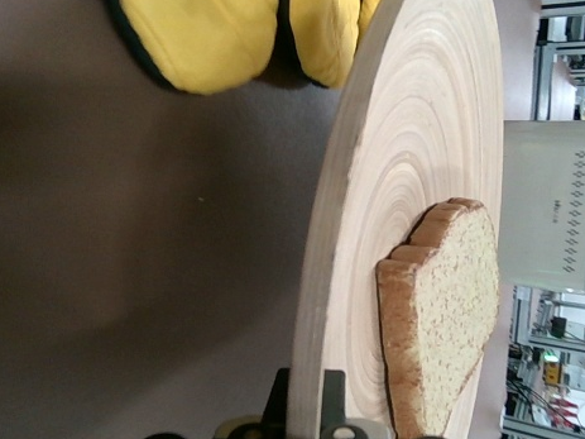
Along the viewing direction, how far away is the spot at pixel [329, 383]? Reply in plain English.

148 mm.

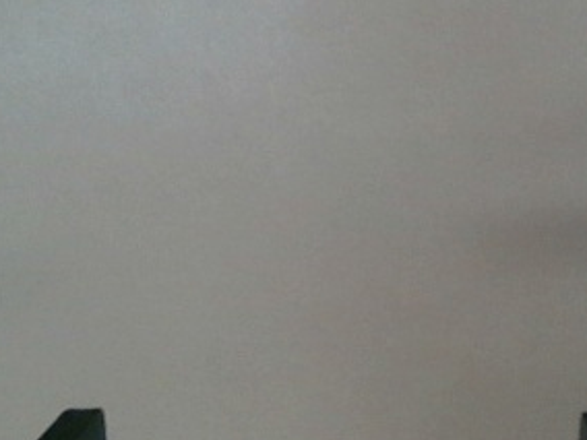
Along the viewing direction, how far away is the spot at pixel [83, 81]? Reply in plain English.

620 mm.

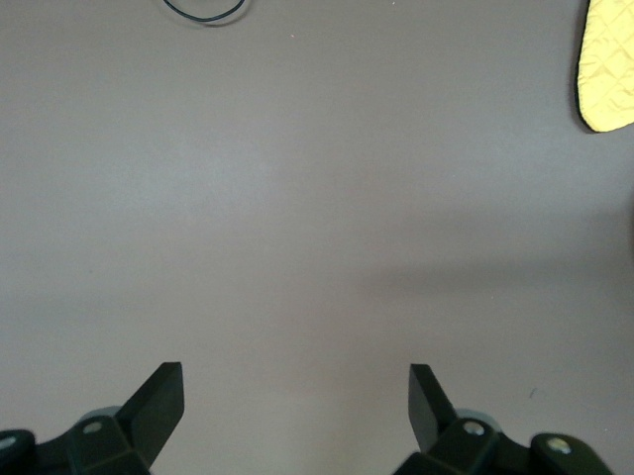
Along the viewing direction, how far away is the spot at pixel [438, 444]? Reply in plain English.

104 mm.

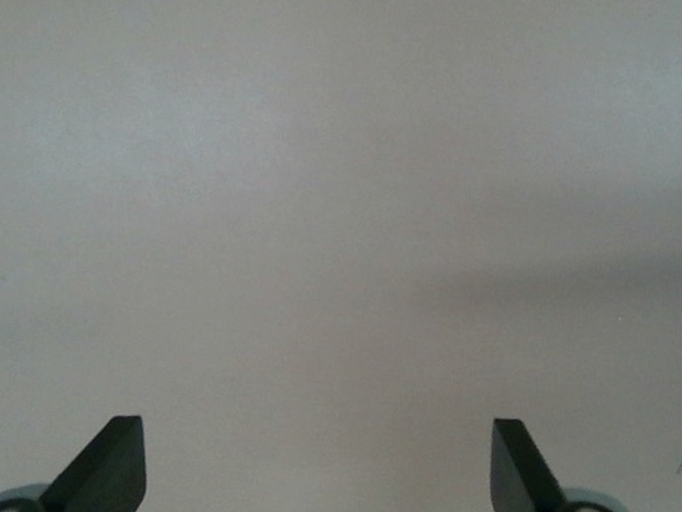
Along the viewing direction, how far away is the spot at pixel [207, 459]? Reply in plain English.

649 mm.

